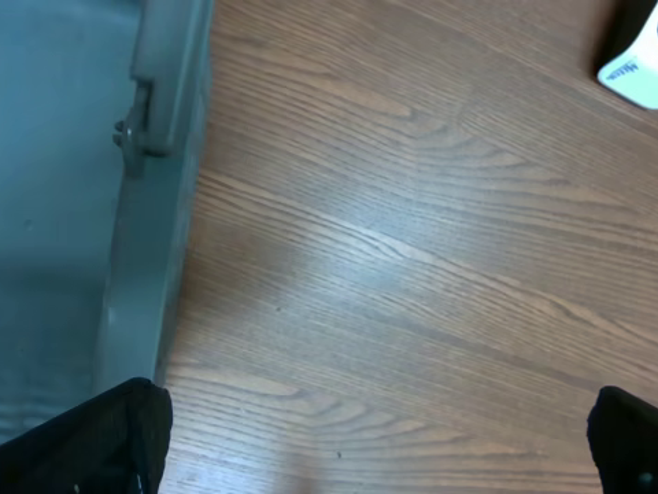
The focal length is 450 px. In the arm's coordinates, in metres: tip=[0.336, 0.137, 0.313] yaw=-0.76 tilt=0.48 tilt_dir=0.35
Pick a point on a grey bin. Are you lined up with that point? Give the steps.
Grey bin: pixel (65, 205)
Spot straight below the gripper: (294, 275)
Gap right in the picture ≈ -0.186 m
Gap up in the picture ≈ 0.058 m
Picture right, in the arm's axes = (cos(yaw), sin(yaw)) = (cos(-0.76), sin(-0.76)) = (0.725, -0.689)
Picture up, in the arm's axes = (-sin(yaw), cos(yaw)) = (0.689, 0.725)
Move = gap right * picture right + gap up * picture up = -0.186 * (0.725, -0.689) + 0.058 * (0.689, 0.725) = (-0.095, 0.170) m
Target = tip + move = (0.336, 0.137) + (-0.095, 0.170) = (0.241, 0.307) m
Distance to move = sqrt((-0.095)^2 + 0.170^2) = 0.195 m
Lined up (within 0.02 m)? 0.195 >= 0.02, so no
